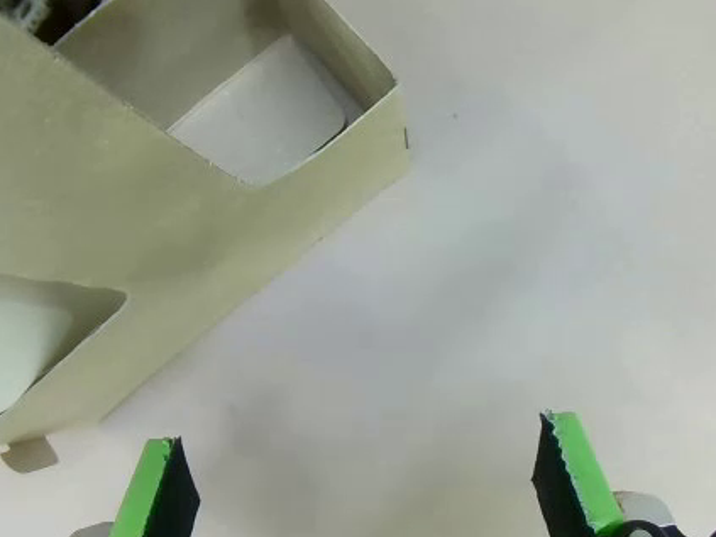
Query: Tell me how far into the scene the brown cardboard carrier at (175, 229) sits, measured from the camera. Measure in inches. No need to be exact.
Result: 6 in
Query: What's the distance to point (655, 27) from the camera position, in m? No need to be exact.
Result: 0.24 m
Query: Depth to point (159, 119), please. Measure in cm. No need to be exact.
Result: 25 cm
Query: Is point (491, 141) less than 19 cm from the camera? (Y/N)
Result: N
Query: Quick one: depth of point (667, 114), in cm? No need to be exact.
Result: 24 cm
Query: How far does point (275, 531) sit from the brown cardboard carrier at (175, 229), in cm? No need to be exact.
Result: 14 cm
